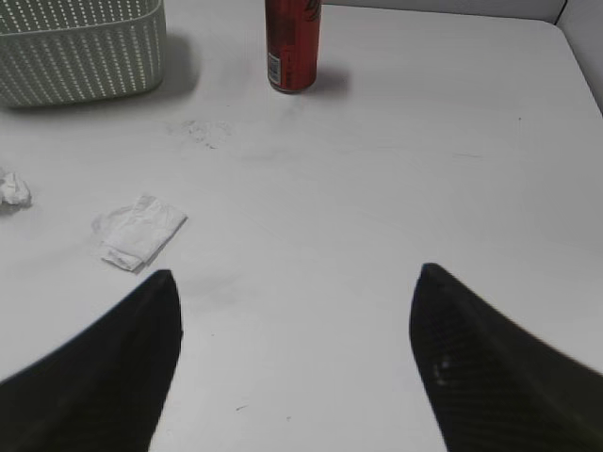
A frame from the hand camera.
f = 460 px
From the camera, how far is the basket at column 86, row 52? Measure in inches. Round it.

17 in

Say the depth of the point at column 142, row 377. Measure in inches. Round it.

4 in

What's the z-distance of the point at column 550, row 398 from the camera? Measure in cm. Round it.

7 cm

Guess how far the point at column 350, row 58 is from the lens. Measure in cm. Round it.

55 cm

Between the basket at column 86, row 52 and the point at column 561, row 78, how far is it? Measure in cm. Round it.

50 cm

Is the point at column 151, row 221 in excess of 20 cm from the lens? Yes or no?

yes

